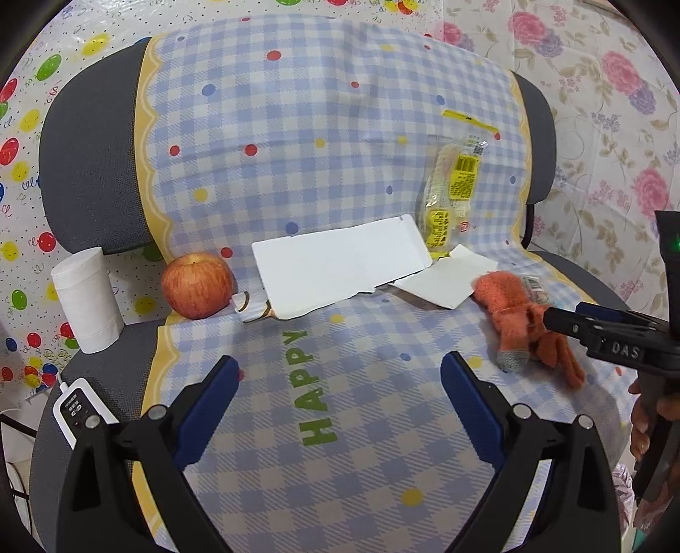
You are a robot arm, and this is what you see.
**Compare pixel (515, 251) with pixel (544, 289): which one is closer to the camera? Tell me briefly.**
Closer: pixel (544, 289)

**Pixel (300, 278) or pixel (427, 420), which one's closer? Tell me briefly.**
pixel (427, 420)

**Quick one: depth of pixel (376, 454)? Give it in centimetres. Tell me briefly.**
Looks like 14.1 centimetres.

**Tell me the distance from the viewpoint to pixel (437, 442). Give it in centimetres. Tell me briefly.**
About 13.9 centimetres.

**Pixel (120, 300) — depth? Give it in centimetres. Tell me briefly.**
About 36.8 centimetres from the camera.

